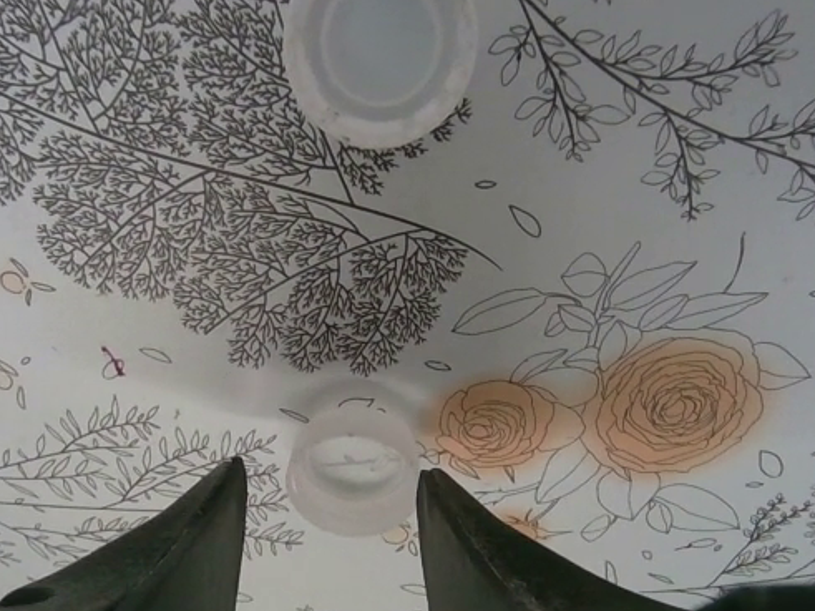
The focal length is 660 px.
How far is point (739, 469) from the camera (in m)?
0.16
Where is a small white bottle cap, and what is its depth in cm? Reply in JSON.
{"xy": [377, 65], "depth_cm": 11.7}
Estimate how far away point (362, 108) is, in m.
0.12
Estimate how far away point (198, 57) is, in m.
0.12
